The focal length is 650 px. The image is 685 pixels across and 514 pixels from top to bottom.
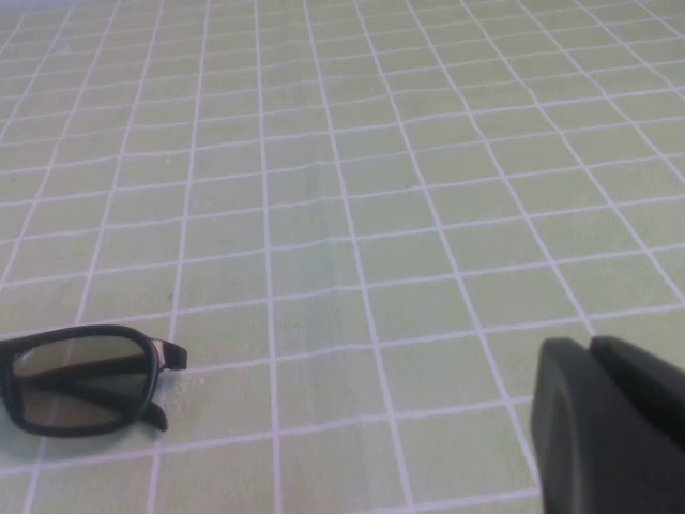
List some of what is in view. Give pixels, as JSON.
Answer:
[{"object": "glasses", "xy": [79, 378]}]

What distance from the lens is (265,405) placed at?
0.968 ft

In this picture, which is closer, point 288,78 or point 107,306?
point 107,306

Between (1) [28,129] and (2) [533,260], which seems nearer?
(2) [533,260]

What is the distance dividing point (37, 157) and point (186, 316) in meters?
0.229

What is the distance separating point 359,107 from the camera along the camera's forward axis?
0.512 metres

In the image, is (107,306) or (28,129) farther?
(28,129)

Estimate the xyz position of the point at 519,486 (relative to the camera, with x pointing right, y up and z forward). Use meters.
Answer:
(0.070, -0.084, 0.256)

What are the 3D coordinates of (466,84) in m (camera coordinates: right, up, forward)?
(0.102, 0.151, 0.528)

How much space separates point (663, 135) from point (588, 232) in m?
0.128

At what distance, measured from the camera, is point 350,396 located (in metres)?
0.295

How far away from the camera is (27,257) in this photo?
0.393 metres

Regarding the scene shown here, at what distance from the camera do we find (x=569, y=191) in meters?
0.405

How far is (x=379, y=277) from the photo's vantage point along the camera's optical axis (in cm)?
35.6

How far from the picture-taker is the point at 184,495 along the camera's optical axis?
0.264m

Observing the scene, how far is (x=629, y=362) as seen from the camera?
4.17 inches

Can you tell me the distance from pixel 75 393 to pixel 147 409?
0.040 meters

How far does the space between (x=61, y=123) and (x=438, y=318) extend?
1.203 ft
